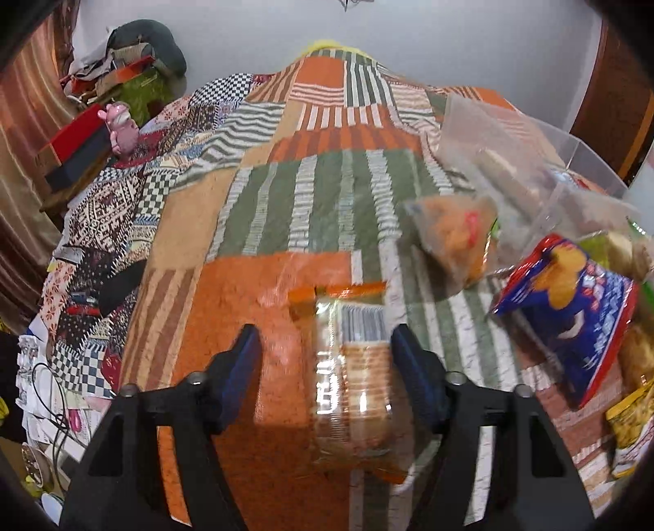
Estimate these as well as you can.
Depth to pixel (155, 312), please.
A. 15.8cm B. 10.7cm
A
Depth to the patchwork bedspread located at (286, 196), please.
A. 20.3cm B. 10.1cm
A
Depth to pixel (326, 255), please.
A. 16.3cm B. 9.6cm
A
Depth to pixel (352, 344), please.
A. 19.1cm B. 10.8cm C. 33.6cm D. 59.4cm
B
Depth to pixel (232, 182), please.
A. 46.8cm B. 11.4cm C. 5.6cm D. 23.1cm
D
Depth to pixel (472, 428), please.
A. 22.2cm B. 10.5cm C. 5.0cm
C
